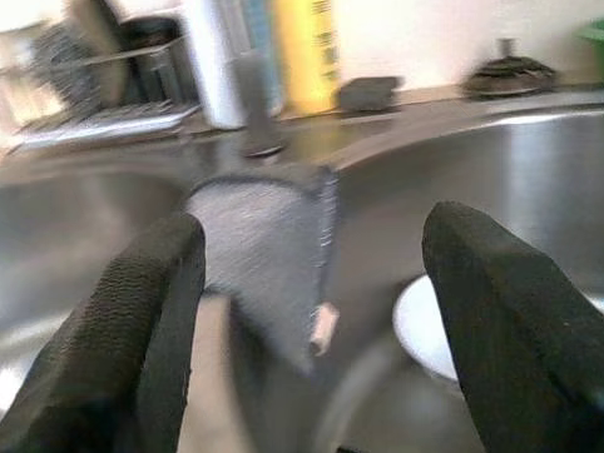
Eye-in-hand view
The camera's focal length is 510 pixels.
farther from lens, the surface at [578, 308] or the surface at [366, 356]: the surface at [366, 356]
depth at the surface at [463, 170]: 0.390 m
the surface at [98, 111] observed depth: 0.470 m
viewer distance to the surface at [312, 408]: 0.348 m
